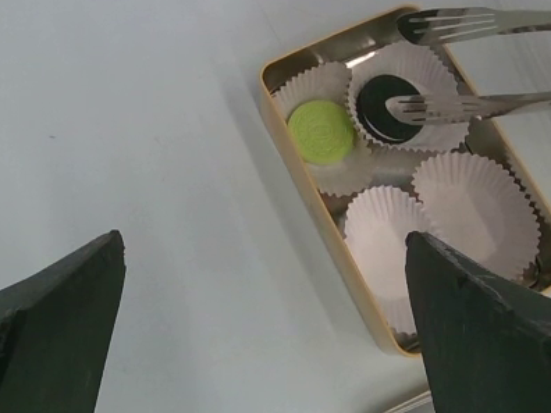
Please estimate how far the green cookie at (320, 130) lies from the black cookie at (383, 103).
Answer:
4 centimetres or so.
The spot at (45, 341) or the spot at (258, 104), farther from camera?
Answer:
The farther one is the spot at (258, 104).
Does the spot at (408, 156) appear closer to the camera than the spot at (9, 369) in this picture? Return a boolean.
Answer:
false
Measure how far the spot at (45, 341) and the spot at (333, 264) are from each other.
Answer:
My estimate is 26 centimetres.
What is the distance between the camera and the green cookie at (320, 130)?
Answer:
36 centimetres.
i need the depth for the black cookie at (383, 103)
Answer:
Maybe 35 centimetres.
